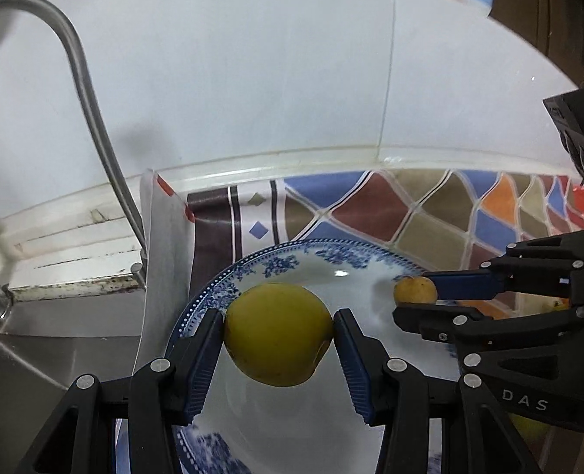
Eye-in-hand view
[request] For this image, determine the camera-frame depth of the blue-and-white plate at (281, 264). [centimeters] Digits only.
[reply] 20.9
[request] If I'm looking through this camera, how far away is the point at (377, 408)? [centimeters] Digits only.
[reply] 6.0
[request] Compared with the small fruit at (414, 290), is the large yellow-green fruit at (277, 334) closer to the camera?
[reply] yes
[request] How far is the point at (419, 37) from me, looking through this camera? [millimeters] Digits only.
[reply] 178
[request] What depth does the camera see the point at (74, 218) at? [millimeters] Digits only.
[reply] 219
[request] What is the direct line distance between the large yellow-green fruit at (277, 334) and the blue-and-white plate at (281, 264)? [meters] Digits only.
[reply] 0.113
